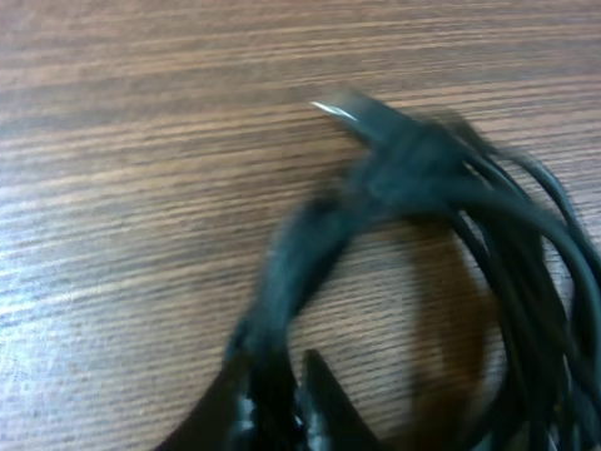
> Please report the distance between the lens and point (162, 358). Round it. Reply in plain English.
Point (162, 358) sits about 0.11 m away.
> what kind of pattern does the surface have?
it has a streaky wood grain with lighter and darker lines.
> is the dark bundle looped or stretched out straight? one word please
looped
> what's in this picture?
a bundle of dark, thin cords looped and tied together, lying on a brown wood-look surface.
